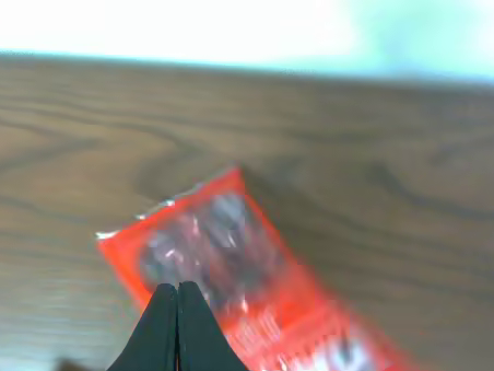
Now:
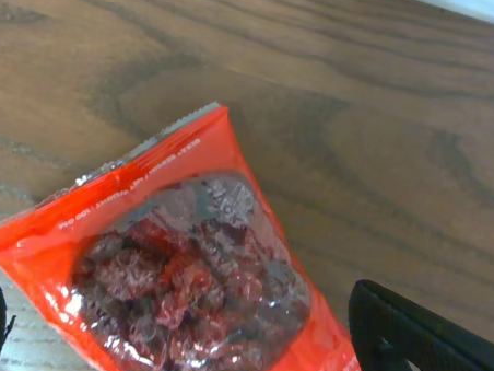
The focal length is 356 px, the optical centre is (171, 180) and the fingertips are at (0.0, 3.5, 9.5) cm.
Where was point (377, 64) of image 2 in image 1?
[317, 126]
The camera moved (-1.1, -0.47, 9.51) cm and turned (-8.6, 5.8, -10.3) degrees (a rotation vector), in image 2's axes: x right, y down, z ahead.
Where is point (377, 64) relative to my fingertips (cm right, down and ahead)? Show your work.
In image 1: (317, 126)
Lens distortion: small
Without the rotation = (317, 126) rotated by (8.6, -5.8, 10.3) degrees = (292, 97)
Shift in x = 292 - 377 = -85 px
Pixels from centre = 292 - 171 = 121 px
Depth = (focal length · move right - pixels from centre · move ahead) / shift = (356 · (-1.1) - 121 · 9.51) / (-85) = (-391.6 - 1150.71) / (-85) = -1542.31 / (-85) = 18.1 cm
Right of the camera ≈ 10.6 cm
Down from the camera ≈ -6.0 cm
From the fingertips = (right, down, depth) - fingertips = (10.6, -6.0, 18.1) - (0.0, 3.5, 9.5) = (10.6, -9.5, 8.6) cm
Between the fingers? no
